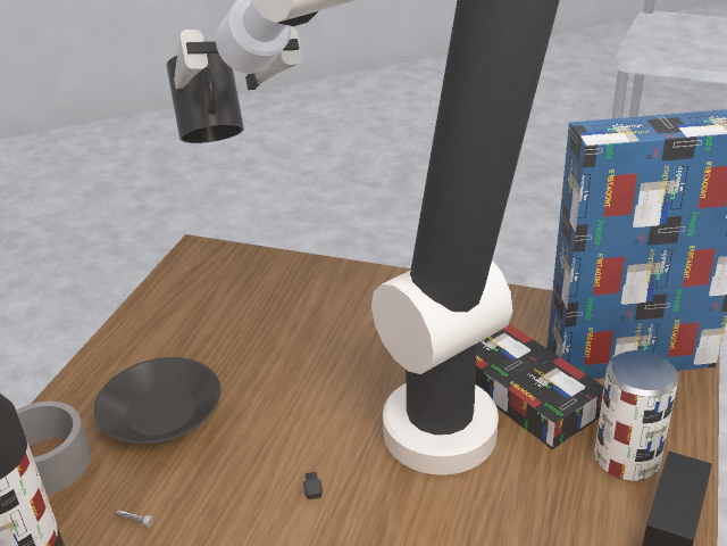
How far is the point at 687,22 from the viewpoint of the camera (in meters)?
2.46

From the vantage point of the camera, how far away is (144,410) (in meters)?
1.00

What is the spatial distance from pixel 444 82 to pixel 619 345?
17.56 inches

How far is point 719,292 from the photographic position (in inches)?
37.98

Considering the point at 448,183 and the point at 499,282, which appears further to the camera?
the point at 499,282

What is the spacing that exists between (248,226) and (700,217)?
5.819 feet

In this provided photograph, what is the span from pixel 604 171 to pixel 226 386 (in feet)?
1.61

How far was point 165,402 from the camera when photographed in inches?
39.84

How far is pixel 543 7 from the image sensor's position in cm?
60.6

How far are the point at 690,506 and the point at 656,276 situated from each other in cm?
25.1

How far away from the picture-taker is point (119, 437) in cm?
94.2

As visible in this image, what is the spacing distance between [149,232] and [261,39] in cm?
171.8

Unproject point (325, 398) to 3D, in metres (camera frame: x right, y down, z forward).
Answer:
(-0.043, 0.143, 1.012)

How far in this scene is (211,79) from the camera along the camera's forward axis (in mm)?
1056

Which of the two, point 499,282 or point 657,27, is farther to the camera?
point 657,27

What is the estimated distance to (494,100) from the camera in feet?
2.14

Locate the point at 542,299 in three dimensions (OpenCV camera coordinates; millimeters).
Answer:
(232, 35, 1149)

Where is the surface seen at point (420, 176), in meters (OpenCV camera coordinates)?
(0.178, -0.298, 2.746)

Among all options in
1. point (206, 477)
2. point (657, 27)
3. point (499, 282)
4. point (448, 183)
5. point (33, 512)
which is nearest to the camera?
point (448, 183)

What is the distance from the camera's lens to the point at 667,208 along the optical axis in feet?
2.94

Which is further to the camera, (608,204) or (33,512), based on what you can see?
(608,204)

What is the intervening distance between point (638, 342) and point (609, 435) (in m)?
0.16

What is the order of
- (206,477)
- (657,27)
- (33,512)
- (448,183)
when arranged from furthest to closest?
1. (657,27)
2. (206,477)
3. (33,512)
4. (448,183)
